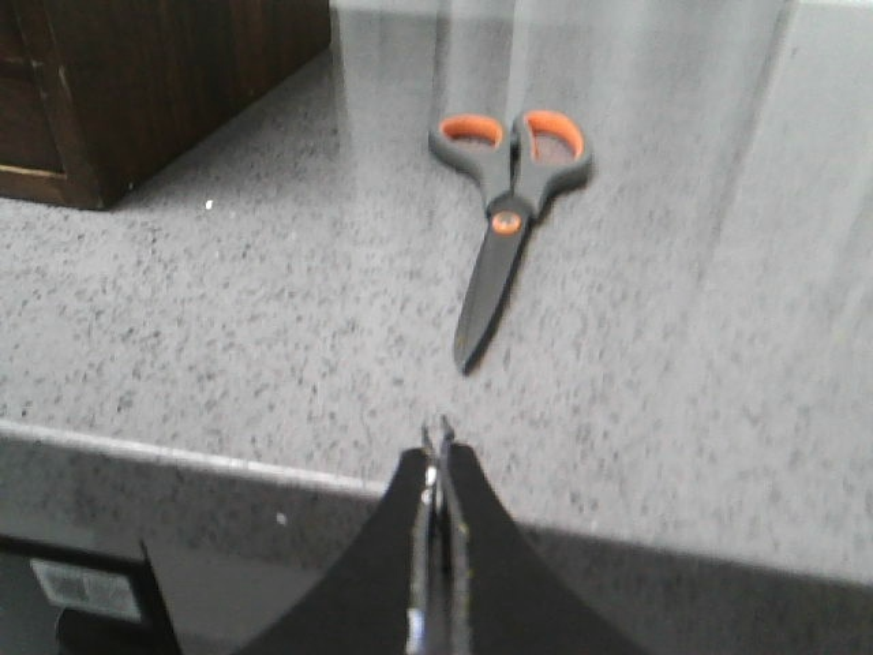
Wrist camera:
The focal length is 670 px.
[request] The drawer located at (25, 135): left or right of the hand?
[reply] Left, as far as I can tell.
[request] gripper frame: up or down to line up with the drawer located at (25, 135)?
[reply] In the end effector's frame, pointing straight at the drawer located at (25, 135) requires the gripper to move up.
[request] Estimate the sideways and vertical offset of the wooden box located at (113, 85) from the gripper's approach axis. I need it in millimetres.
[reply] The in-plane displacement from the gripper axis to the wooden box located at (113, 85) amounts to 128 millimetres left and 62 millimetres up.
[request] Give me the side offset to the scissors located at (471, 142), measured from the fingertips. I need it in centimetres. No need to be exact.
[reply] 2 centimetres right to line up with the scissors located at (471, 142).
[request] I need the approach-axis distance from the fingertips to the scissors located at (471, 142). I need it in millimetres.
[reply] Looks like 259 millimetres.
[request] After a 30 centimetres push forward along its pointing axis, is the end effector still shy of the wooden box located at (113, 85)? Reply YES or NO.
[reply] NO
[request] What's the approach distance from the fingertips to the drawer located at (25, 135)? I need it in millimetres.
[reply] About 173 millimetres, forward only.
